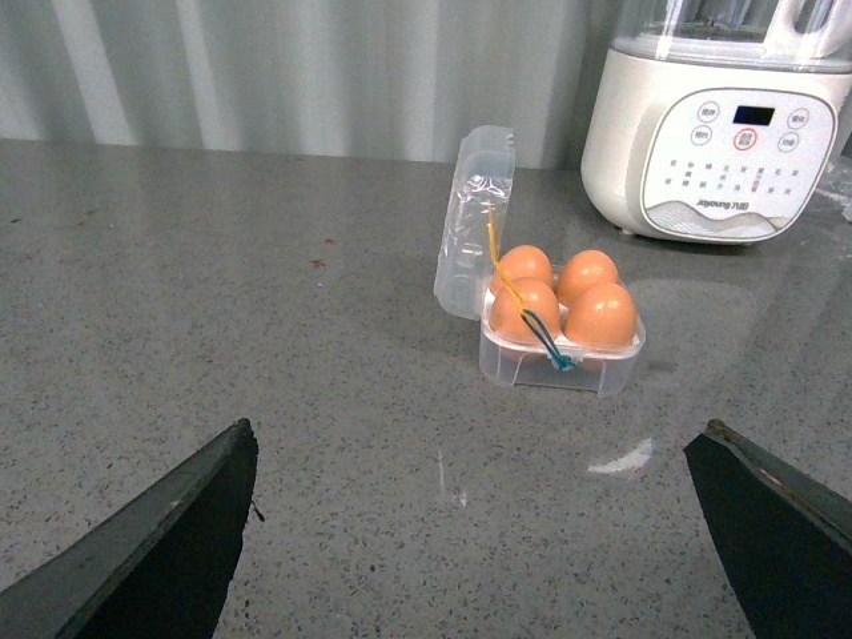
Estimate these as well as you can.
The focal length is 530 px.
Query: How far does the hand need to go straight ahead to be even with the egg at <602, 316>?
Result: About 192 millimetres
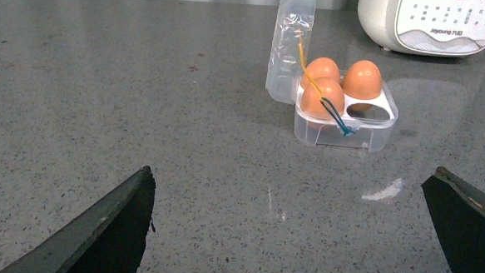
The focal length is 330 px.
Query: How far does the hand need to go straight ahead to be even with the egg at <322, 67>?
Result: About 246 millimetres
